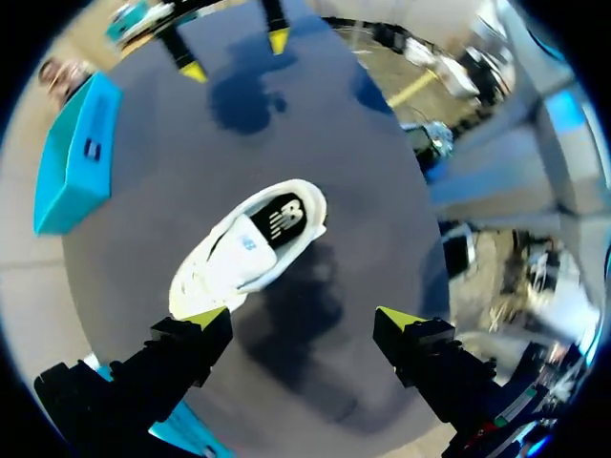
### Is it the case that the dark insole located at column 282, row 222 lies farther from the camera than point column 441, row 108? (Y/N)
N

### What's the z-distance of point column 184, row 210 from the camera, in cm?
I'd say 30.4 centimetres.

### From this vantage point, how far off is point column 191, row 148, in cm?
Maybe 30.8 centimetres.

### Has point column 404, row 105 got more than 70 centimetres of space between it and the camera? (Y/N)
Y

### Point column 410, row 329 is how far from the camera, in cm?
6.7 centimetres or so.

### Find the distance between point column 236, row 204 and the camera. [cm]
About 31.1 centimetres from the camera.

